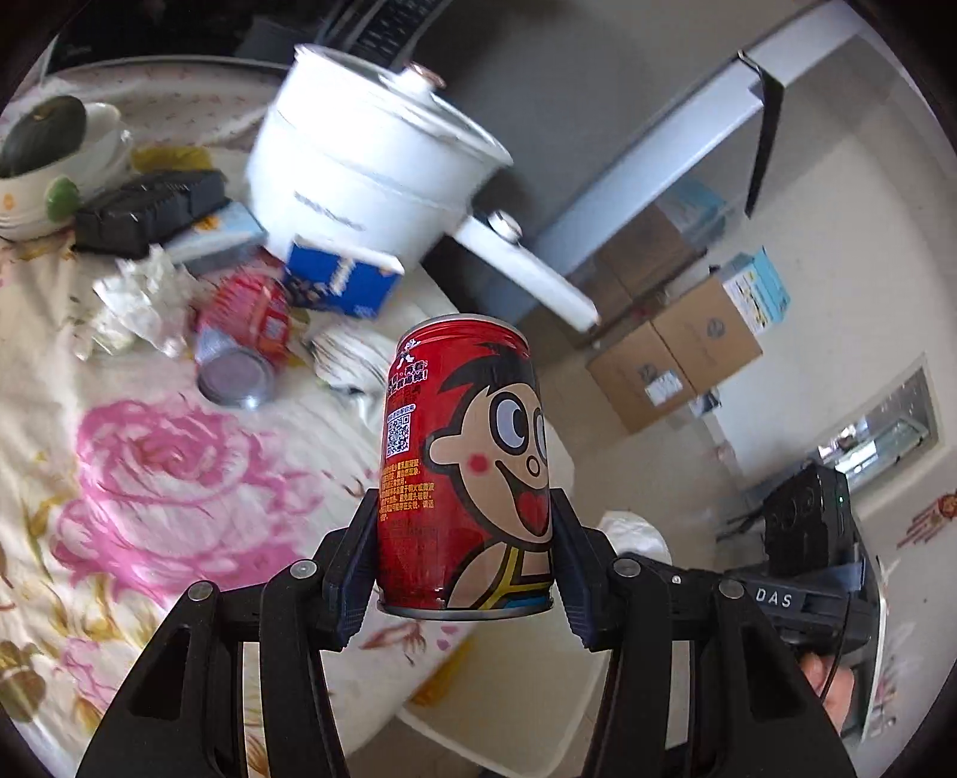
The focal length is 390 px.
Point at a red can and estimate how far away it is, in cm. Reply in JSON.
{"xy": [463, 490], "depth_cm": 8.3}
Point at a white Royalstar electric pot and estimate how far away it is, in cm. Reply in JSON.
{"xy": [360, 158], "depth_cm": 22.9}
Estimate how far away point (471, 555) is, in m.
0.077
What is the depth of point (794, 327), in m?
2.168
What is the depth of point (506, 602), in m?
0.074
